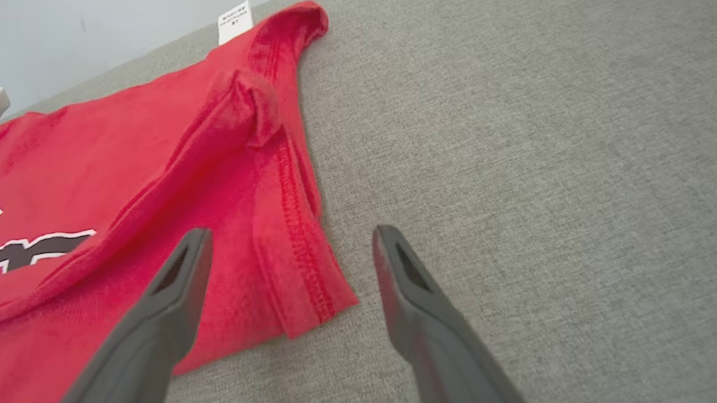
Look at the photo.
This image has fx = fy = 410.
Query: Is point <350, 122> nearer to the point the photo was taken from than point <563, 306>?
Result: no
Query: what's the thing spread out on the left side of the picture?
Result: a red piece of clothing
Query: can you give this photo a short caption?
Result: A gripper reaches toward the edge of a rumpled red garment on a grey surface.
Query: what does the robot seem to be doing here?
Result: handling or folding a garment
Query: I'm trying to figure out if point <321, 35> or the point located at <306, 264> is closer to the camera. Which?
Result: the point located at <306, 264>
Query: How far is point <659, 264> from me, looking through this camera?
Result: ~14.0 cm
